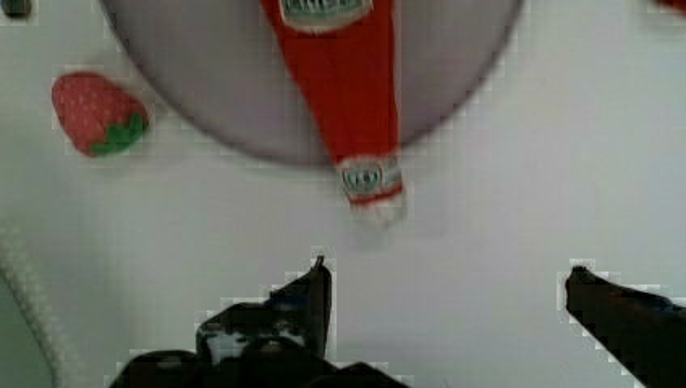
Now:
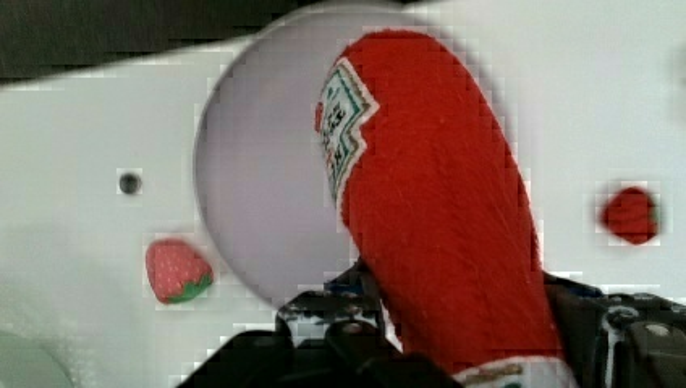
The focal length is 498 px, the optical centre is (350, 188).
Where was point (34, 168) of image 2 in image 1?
out of view
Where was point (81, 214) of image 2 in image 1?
out of view
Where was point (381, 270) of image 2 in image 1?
moved
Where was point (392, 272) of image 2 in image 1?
moved
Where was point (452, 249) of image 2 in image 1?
moved
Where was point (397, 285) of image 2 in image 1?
moved
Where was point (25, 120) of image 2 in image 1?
out of view
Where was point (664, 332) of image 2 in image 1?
on the gripper
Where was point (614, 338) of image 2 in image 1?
on the gripper
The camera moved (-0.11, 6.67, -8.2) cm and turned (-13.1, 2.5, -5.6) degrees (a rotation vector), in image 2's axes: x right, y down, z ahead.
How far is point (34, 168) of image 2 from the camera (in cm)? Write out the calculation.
Same point in image 1: out of view, so can't triangulate
Estimated depth ≈ 37.8 cm
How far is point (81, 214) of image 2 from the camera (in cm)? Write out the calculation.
Same point in image 1: out of view, so can't triangulate
Estimated depth ≈ 38.0 cm
